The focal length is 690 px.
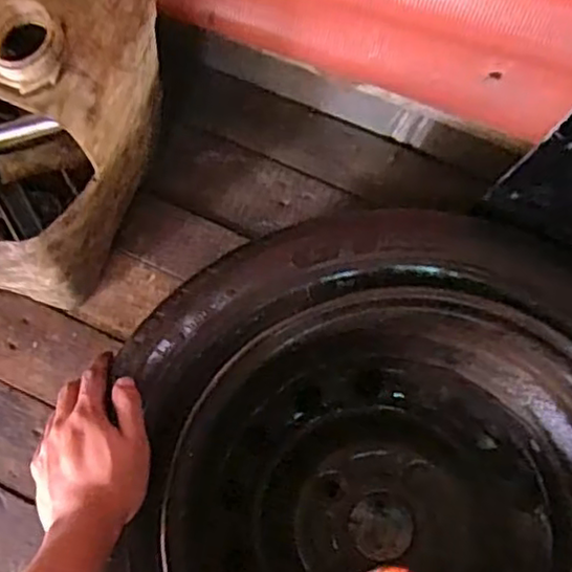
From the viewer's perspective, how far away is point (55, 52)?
471mm

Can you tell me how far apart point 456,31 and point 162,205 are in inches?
12.48

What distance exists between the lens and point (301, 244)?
0.60 m

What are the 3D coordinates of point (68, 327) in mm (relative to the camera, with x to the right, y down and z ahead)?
(-233, 44, 711)

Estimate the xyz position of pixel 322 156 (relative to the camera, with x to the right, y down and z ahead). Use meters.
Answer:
(0.033, -0.138, 0.808)

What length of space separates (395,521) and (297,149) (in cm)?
41.1

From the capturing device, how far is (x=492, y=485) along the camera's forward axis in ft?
2.28

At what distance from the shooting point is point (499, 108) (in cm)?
64.9

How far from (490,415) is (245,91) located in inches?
17.39

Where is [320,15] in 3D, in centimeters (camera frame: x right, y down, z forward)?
(2.2, -21.8, 61.7)

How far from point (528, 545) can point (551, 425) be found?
0.12 m

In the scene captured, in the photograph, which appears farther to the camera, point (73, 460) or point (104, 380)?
point (104, 380)

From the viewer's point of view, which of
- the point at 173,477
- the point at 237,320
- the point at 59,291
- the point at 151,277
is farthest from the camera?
the point at 151,277

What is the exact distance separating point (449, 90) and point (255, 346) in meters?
0.28

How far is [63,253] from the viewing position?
59.0cm

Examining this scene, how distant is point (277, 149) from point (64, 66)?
34.1cm

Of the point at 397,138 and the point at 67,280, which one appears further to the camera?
the point at 397,138

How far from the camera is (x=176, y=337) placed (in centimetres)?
56.1

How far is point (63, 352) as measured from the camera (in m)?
0.71

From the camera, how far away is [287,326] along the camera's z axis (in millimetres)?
570

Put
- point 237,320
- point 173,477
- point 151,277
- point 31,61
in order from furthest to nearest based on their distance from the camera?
point 151,277
point 237,320
point 173,477
point 31,61

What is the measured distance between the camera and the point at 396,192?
0.80m

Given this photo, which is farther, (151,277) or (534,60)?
(151,277)
